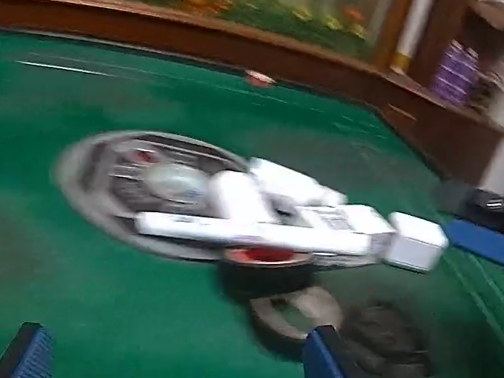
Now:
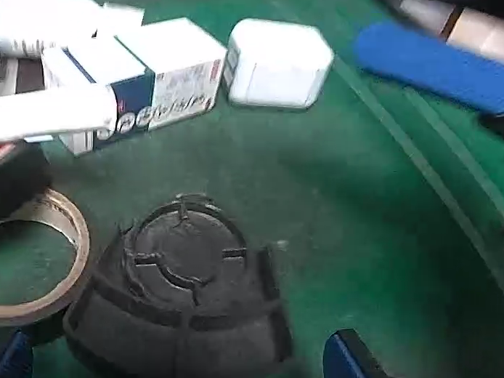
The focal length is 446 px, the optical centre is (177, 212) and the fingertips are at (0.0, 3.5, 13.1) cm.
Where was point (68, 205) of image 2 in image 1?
[326, 296]
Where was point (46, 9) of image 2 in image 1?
[288, 177]
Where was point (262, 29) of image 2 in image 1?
[412, 219]
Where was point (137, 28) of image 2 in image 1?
[346, 205]
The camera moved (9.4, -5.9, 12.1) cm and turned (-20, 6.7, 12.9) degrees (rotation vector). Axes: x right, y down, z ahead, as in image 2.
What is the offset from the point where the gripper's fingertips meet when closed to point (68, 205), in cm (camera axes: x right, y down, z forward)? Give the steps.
Match in image 1: (326, 296)
Lens distortion: small
With the camera's turn undone = (326, 296) rotated by (20, -6.7, -12.9) degrees = (268, 111)
Disparity in x = 268 - 68 = 200 px
Pixels from centre = 268 - 177 = 91 px
Depth = (focal length * move right - pixels from centre * move ahead) / disparity = (446 * 9.4 - 91 * 12.1) / 200 = (4192.4 - 1101.1) / 200 = 3091.3 / 200 = 15.5 cm
Right of the camera = (x - centre x) * depth / focal length = (68 - 177) * 15.5 / 446 = -3.8 cm
Down from the camera = (y - centre y) * depth / focal length = (205 - 212) * 15.5 / 446 = -0.2 cm
From the fingertips = (right, down, depth) - fingertips = (-3.8, -0.2, 15.5) - (0.0, 3.5, 13.1) = (-3.8, -3.7, 2.4) cm
Between the fingers? no
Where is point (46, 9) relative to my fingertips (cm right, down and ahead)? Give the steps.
Match in image 1: (288, 177)
Lens distortion: too large to triangulate
Estimated depth: about 20.7 cm
Right of the camera: about -6.8 cm
Down from the camera: about -10.5 cm
From the fingertips = (right, down, depth) - fingertips = (-6.8, -10.5, 20.7) - (0.0, 3.5, 13.1) = (-6.8, -14.0, 7.6) cm
Between the fingers? no
